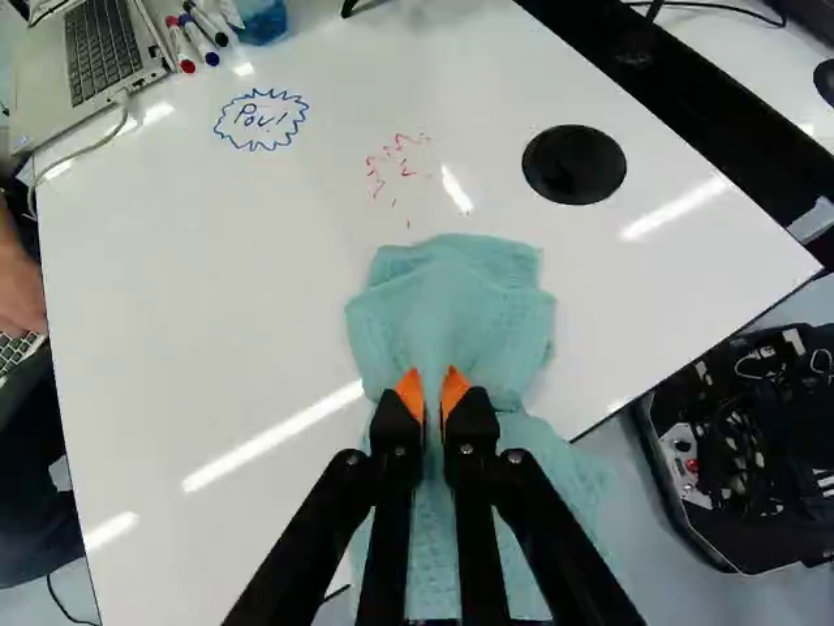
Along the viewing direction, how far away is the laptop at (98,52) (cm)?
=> Around 39.5 cm.
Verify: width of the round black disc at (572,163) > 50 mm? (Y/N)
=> Y
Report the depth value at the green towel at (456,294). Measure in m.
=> 0.217 m from the camera.
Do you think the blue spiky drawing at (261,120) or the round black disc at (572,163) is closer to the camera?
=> Should be the round black disc.
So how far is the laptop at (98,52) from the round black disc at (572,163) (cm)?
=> The distance is about 63.3 cm.
